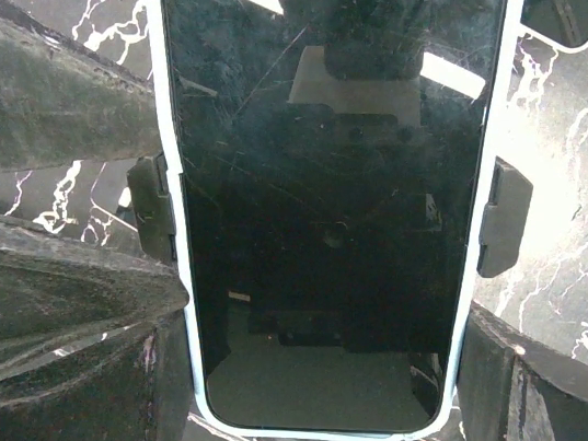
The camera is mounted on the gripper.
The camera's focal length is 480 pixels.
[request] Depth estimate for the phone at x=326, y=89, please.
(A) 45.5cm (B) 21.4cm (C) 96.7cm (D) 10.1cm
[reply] D
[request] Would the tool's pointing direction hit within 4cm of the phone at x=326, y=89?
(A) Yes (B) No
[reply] B
